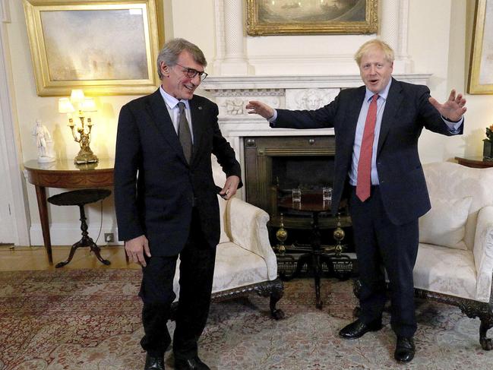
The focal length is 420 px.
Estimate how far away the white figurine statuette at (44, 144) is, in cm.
371.3
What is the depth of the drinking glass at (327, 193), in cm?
304.3
